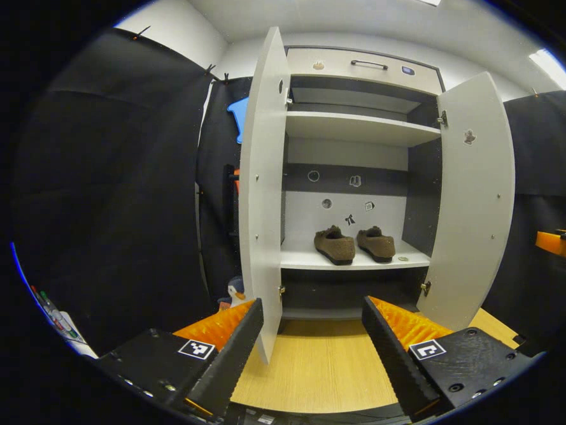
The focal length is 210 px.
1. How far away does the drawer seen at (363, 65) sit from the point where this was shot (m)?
about 0.397 meters
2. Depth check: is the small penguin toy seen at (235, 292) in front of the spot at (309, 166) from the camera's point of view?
yes
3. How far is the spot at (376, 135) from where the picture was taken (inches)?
about 22.2 inches
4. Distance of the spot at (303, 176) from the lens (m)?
about 0.753 meters
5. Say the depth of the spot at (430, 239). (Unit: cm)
about 50.7 centimeters
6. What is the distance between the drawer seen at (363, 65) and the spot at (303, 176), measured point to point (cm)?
about 49.5 centimeters
